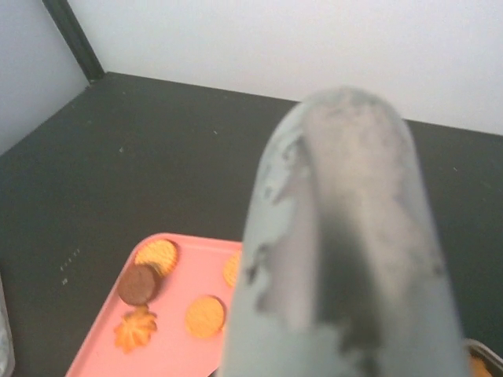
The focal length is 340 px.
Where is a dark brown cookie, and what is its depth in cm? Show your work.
Position in the image: (138, 286)
Edge pixels: (128, 303), (150, 266)
Apparent span = sqrt((150 - 128)^2 + (303 - 266)^2) = 43 px
Physical span ≈ 4.3 cm
Distance = focal length * physical span / apparent span = 340 * 4.3 / 43 = 34.0 cm
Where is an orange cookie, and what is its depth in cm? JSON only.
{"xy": [156, 254], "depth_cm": 39.5}
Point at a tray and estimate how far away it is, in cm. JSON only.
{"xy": [178, 355], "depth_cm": 33.1}
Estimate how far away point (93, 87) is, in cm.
68.2
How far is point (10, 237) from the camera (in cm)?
44.5
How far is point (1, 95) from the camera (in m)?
0.60
